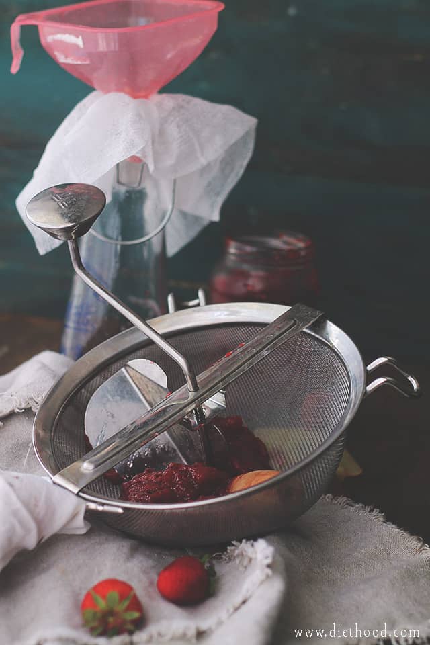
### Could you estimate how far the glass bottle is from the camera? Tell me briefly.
Estimated at 0.869 metres.

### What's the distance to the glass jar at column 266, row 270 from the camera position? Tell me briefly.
It's 0.853 metres away.

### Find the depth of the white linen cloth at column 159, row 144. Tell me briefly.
Depth: 0.818 metres.

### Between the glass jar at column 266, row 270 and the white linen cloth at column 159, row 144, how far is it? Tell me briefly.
It's about 0.126 metres.

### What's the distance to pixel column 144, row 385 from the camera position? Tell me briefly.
Close to 0.759 metres.

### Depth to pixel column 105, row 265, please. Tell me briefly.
About 0.869 metres.

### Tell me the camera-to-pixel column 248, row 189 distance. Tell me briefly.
The camera is 0.974 metres from pixel column 248, row 189.

